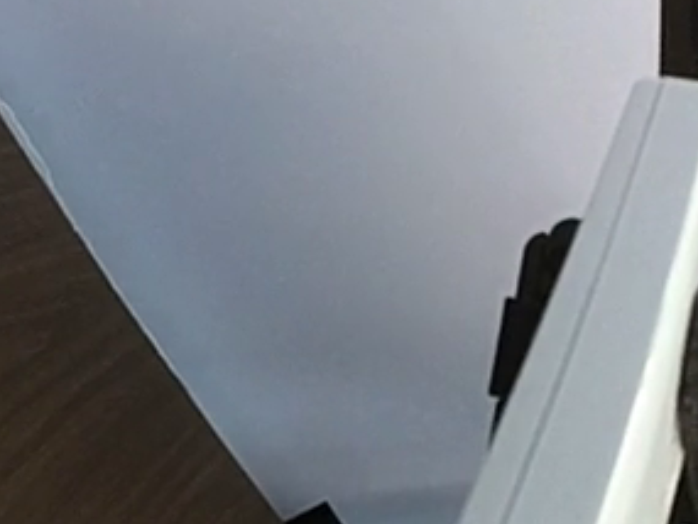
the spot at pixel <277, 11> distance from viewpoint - 23.6 inches
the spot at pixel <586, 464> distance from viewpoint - 3.2 inches
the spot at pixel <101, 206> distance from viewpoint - 25.3 inches
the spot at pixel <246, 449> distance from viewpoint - 26.4 inches
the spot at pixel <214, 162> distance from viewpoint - 24.7 inches
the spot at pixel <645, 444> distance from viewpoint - 3.6 inches
